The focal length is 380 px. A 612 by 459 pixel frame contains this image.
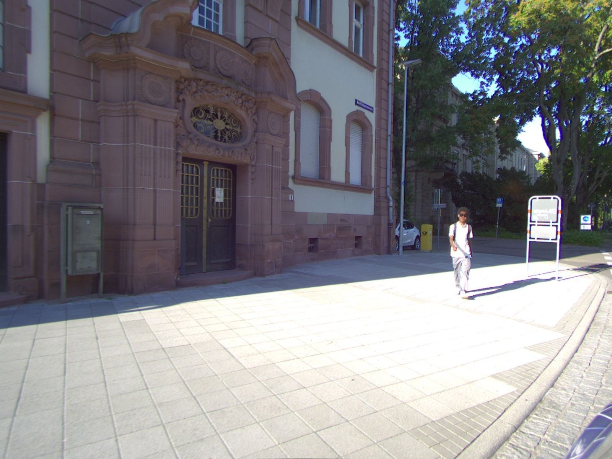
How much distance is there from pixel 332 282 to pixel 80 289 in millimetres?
4700

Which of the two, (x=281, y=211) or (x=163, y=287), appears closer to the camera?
(x=163, y=287)

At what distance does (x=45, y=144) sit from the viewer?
6.02 meters

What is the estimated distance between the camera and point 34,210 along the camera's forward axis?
5.90 m

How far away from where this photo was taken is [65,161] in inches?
243

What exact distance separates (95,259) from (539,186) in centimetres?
3455

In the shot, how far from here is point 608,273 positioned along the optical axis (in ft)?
38.9

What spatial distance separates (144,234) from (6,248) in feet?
6.43

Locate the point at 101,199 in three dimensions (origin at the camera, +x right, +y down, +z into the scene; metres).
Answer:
(-3.50, -0.51, 6.50)

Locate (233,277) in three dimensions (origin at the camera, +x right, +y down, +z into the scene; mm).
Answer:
(-1502, 961, 7902)

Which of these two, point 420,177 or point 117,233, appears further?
point 420,177

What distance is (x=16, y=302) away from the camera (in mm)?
5548

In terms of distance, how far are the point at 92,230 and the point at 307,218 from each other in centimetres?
624

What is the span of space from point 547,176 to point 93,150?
3363 cm

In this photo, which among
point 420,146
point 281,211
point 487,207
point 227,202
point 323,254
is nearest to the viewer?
point 227,202

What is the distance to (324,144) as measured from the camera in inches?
467

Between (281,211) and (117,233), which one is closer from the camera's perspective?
(117,233)

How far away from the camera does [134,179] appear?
6.44 m

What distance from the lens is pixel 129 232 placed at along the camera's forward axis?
650cm

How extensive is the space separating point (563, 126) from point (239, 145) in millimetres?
30507

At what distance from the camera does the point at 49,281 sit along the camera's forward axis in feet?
19.4

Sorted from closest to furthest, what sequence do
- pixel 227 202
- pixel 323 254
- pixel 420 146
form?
1. pixel 227 202
2. pixel 323 254
3. pixel 420 146

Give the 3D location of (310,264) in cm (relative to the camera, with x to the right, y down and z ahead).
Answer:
(12, 95, 1073)
